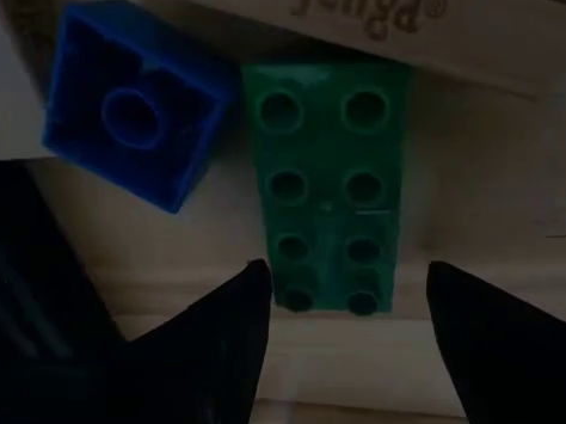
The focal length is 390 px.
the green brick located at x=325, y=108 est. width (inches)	1.2
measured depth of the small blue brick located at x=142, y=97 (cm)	7.7
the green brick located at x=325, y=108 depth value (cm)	7.7
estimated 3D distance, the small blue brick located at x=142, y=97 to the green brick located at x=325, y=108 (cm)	3.7
